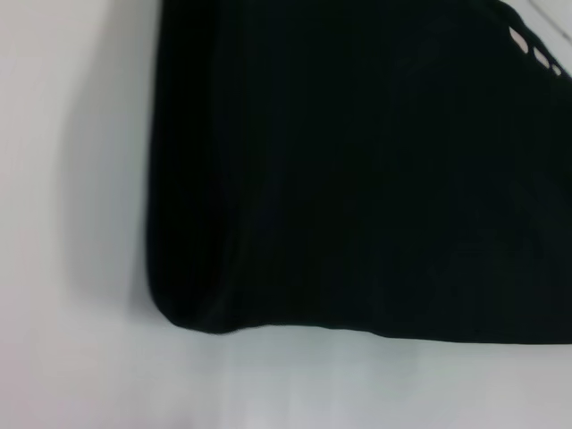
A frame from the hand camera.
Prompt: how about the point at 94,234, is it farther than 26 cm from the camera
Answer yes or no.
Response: no

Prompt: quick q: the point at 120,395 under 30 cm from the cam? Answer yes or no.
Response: yes

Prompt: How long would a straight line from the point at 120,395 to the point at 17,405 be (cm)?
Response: About 3.1 cm apart.

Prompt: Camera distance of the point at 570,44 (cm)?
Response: It's roughly 52.8 cm from the lens.

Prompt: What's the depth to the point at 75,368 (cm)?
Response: Depth: 16.7 cm.

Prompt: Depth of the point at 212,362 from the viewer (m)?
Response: Looks like 0.199 m.

